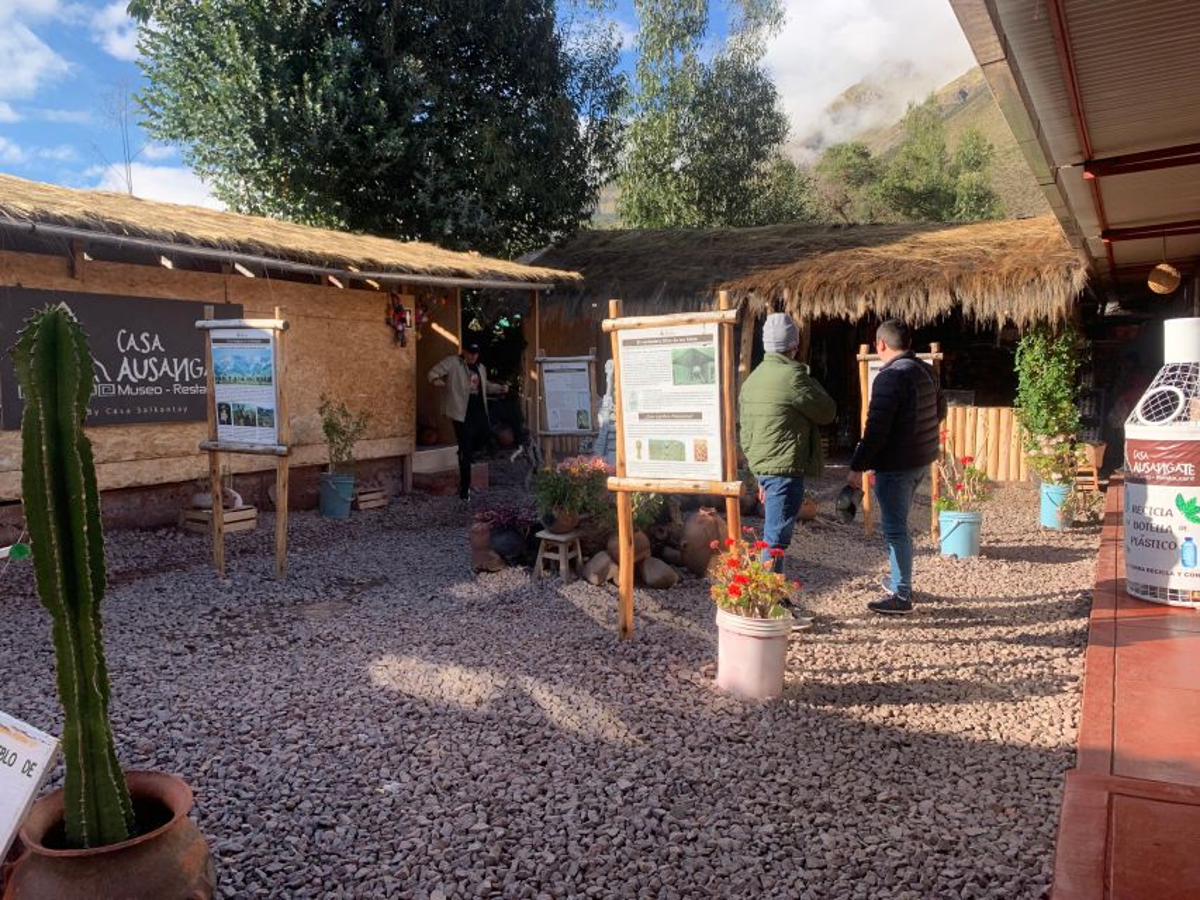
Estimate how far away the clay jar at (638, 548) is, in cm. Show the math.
Opposite edges: (606, 546), (650, 546)
True size ≈ 31.1 cm
Size in pixels = 650 − 606 = 44 px
Focal length ≈ 890 px
Distance = focal length × true size ÷ size in pixels = 890 × 31.1 ÷ 44 = 629.1 cm
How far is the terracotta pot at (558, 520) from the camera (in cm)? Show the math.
Opposite edges: (541, 518), (579, 522)
True size ≈ 27.2 cm
Size in pixels = √((579 − 541)² + (522 − 518)²) = 38 px
Distance = focal length × true size ÷ size in pixels = 890 × 27.2 ÷ 38 = 637.1 cm
